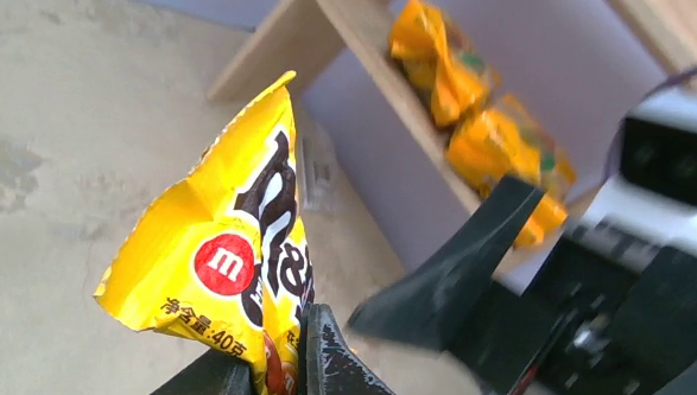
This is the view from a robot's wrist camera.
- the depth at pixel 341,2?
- Roughly 60.3cm.
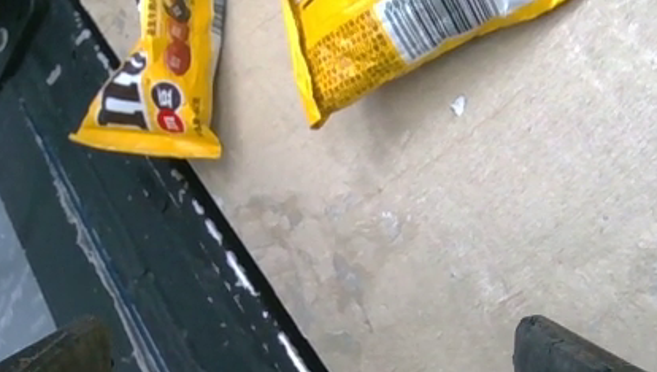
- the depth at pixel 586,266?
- Roughly 18.9cm.
